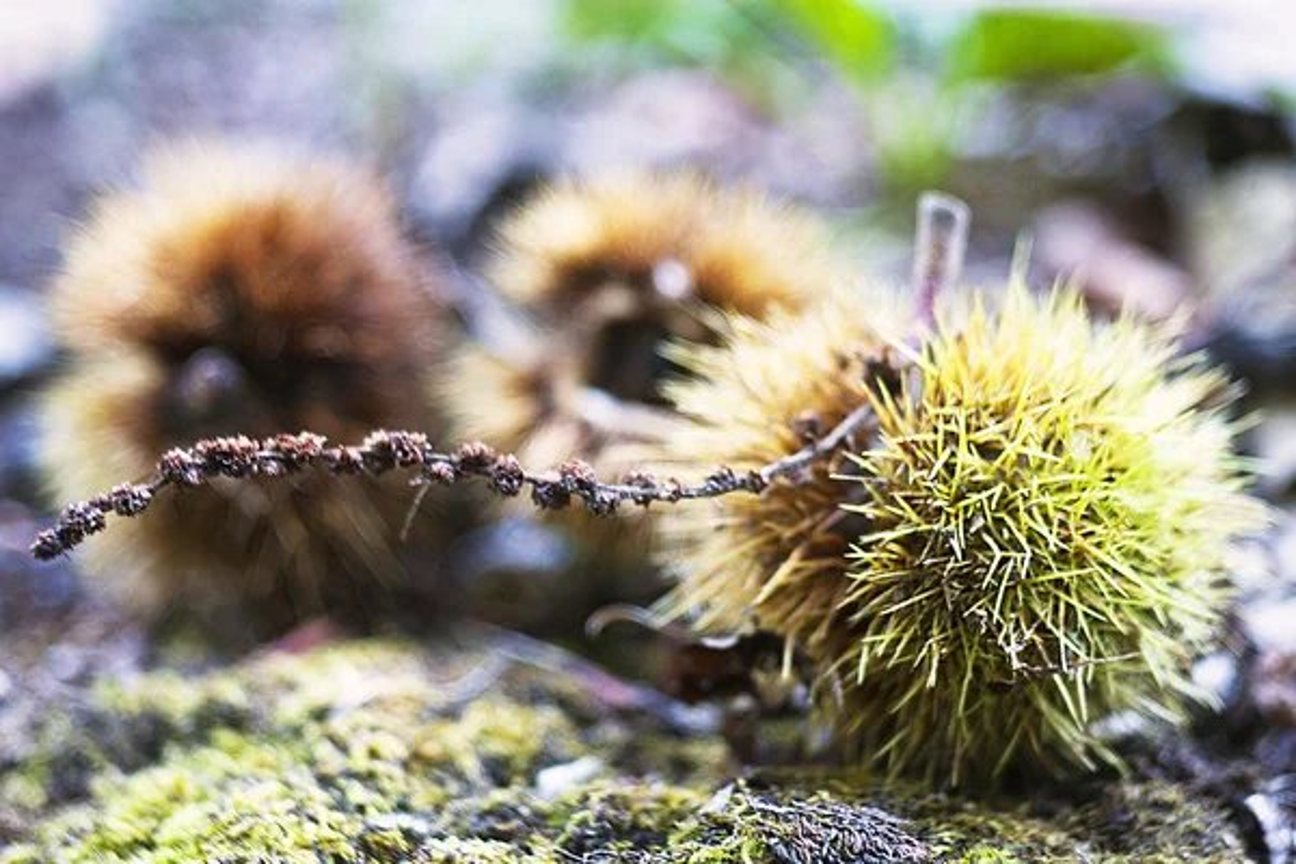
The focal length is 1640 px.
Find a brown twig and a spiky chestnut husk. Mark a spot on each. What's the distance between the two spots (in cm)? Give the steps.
Brown twig: pixel (426, 465), depth ≈ 18.4 cm
Spiky chestnut husk: pixel (970, 523), depth ≈ 19.1 cm
Gap in the image plane ≈ 6.3 cm
Depth gap = 19.1 − 18.4 = 0.7 cm
Straight-line distance = √(gap in the image plane² + depth gap²) = √(6.3² + 0.7²) = 6.3 cm
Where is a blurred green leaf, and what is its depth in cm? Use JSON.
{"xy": [1053, 46], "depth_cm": 37.8}
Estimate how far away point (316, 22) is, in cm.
50.6
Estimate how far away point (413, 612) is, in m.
0.278
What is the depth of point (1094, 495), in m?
0.189
